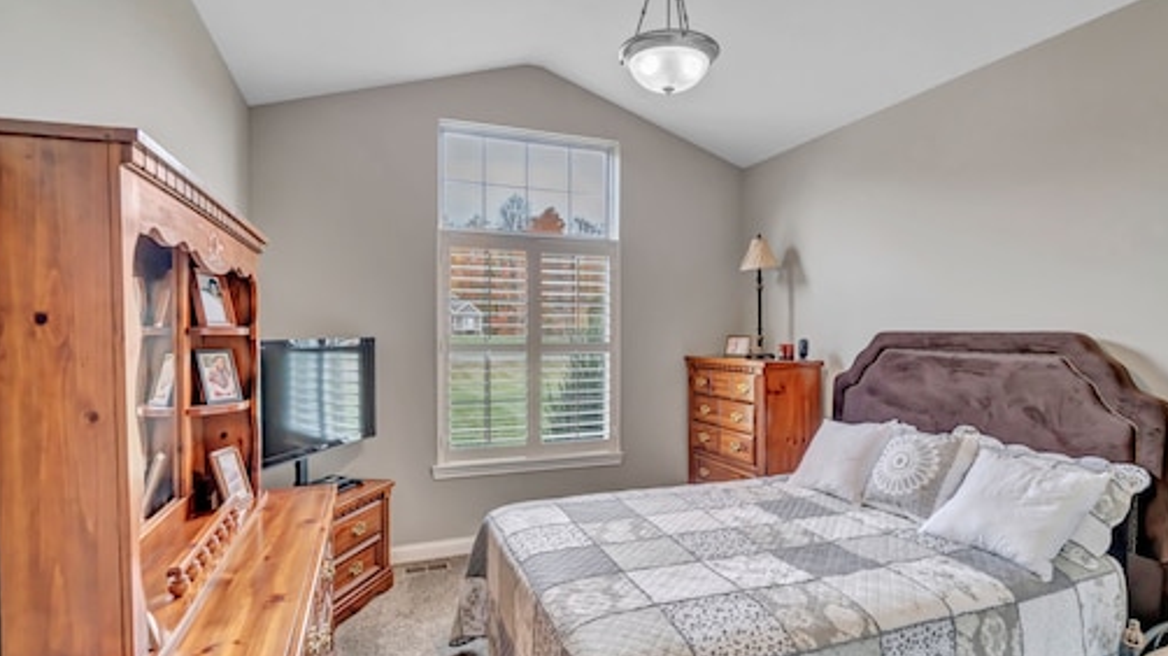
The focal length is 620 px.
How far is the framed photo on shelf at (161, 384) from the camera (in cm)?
153.8
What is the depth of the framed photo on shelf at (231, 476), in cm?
200.0
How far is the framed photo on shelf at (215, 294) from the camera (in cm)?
190.0
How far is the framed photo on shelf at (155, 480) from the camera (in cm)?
150.2
